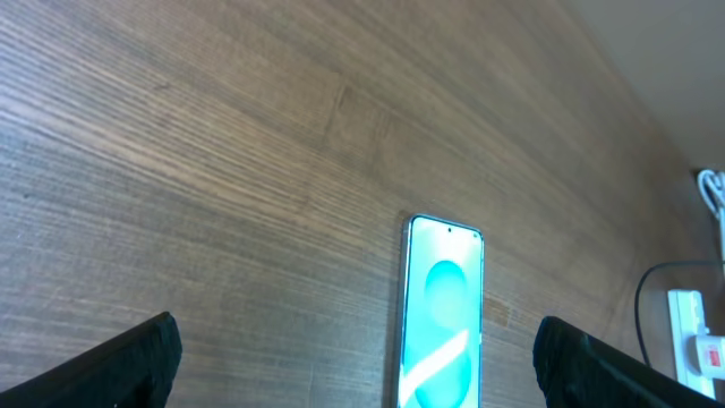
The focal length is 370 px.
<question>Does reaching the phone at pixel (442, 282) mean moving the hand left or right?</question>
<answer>right</answer>
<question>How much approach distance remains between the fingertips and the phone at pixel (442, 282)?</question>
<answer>Still 12.0 cm.</answer>
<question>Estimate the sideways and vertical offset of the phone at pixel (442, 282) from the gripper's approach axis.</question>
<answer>Shift 5.2 cm right and 7.7 cm down.</answer>
